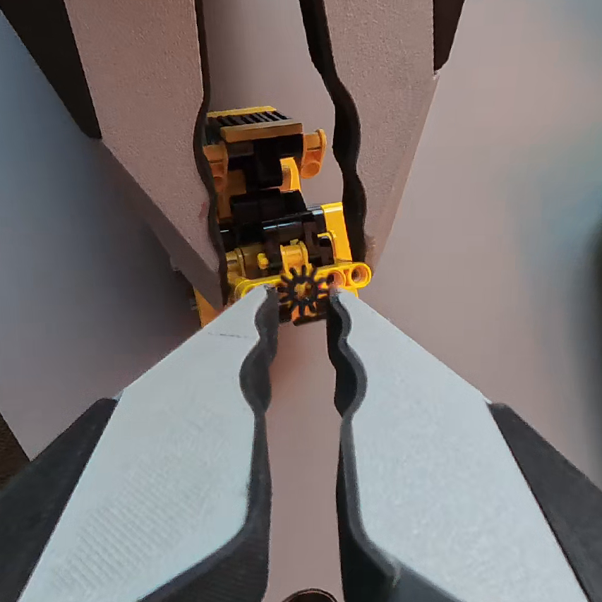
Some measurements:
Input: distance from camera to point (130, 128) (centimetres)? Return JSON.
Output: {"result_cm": 12.9}
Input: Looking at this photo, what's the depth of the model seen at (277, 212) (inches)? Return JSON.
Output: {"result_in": 7.2}
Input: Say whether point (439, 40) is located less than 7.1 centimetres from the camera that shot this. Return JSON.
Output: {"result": false}
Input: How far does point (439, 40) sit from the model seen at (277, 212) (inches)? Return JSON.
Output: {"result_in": 2.7}
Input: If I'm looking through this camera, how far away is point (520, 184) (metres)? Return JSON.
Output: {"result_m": 0.258}
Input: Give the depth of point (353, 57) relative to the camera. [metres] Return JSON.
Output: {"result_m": 0.132}
